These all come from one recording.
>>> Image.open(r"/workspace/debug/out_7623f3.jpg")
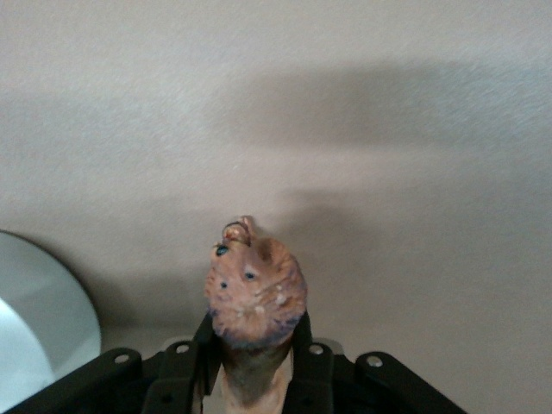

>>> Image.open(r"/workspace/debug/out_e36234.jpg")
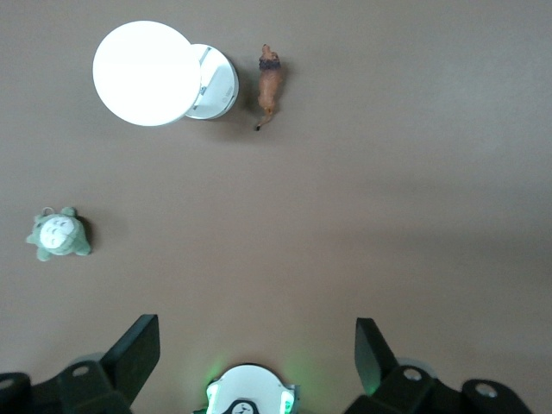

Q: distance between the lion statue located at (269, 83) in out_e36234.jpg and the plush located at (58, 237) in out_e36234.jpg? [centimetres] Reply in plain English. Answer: 46.7cm
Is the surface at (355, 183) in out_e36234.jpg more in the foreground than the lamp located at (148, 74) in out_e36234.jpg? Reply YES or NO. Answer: NO
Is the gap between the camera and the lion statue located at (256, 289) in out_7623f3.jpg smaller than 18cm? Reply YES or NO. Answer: YES
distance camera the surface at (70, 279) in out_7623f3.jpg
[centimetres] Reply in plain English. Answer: That's 17.4cm.
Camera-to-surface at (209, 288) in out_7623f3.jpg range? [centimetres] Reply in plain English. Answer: I'd estimate 11.3cm.
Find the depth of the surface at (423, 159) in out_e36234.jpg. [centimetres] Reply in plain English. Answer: Roughly 58.3cm.
